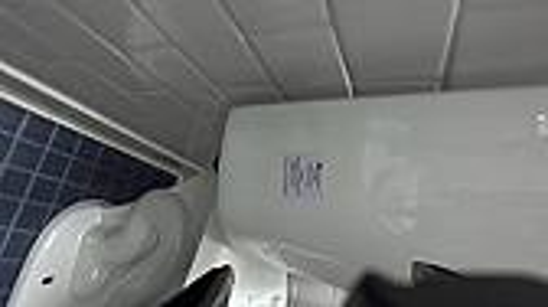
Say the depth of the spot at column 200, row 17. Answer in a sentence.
The spot at column 200, row 17 lies at roughly 25.6 cm from the camera.
